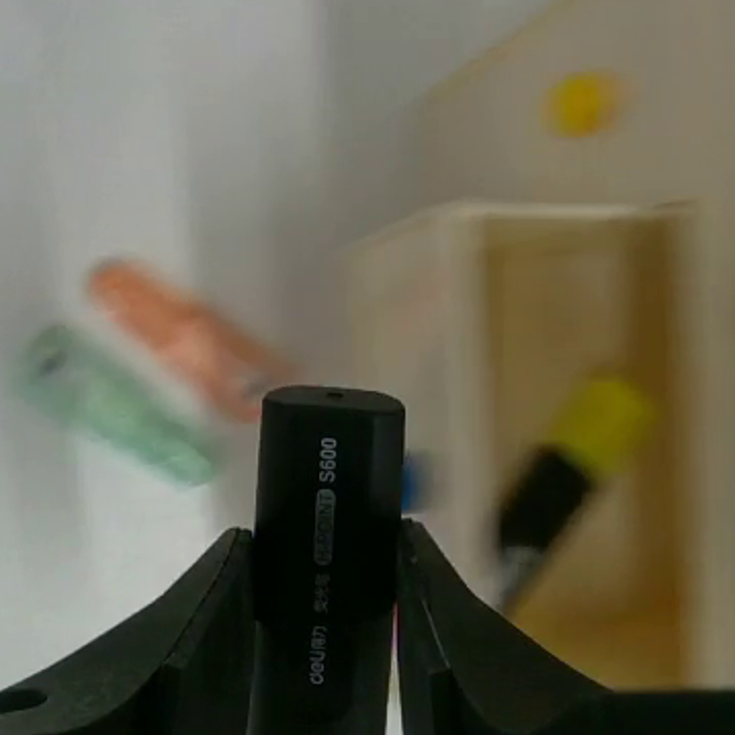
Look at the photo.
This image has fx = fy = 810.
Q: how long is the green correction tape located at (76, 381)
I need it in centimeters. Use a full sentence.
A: The span of the green correction tape located at (76, 381) along its longest direction is 8.3 centimeters.
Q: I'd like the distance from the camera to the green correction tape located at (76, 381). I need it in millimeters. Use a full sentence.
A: In camera coordinates, the green correction tape located at (76, 381) has a depth of 298 millimeters.
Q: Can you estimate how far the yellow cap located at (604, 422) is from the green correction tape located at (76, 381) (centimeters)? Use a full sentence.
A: The yellow cap located at (604, 422) lies at a distance from the green correction tape located at (76, 381) of about 19.2 centimeters.
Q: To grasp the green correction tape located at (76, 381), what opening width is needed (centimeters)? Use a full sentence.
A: To fit around the green correction tape located at (76, 381), the fingers should spread 2.5 centimeters.
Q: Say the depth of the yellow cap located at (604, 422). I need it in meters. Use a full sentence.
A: The distance between the lens and the yellow cap located at (604, 422) is 0.288 meters.
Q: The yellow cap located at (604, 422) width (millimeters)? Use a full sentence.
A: The real-world width of the yellow cap located at (604, 422) is close to 29 millimeters.
